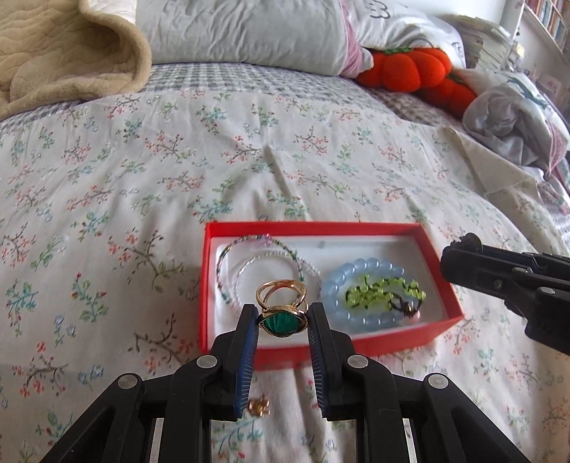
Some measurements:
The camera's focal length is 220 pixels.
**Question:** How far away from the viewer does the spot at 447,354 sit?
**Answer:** Measured from the camera, the spot at 447,354 is 193 millimeters away.

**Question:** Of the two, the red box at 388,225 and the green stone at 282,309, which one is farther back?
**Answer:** Of the two, the red box at 388,225 and the green stone at 282,309, the farther is the red box.

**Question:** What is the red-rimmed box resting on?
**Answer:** The box is resting on a floral-patterned sheet.

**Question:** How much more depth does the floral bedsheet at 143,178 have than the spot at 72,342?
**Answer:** Depth-wise, the floral bedsheet at 143,178 exceeds the spot at 72,342 by 145 millimeters.

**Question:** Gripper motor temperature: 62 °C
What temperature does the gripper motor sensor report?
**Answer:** 62 °C

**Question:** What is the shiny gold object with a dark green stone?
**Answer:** It is a ring.

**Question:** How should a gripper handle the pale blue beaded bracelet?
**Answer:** Gently, without pulling or stretching it.

